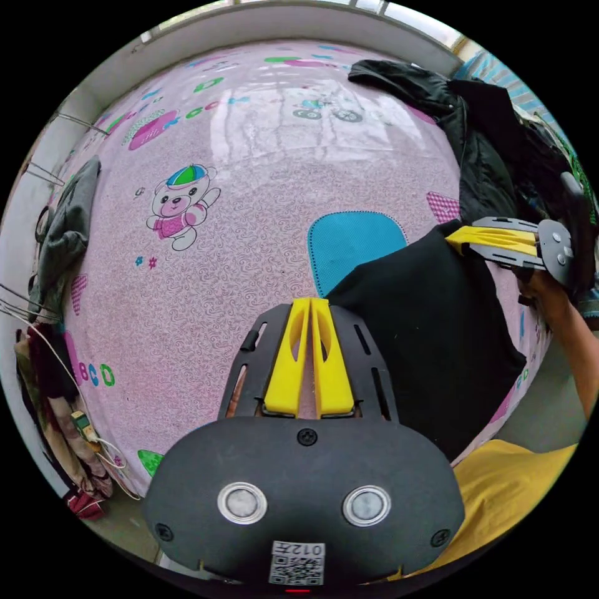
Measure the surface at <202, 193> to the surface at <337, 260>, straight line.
7.3 inches
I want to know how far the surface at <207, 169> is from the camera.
6.7 inches
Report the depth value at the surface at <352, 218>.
7.2 inches
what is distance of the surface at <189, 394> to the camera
6.5 inches
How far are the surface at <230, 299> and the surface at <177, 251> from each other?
3.6 inches
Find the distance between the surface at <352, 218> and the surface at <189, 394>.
11.0 inches
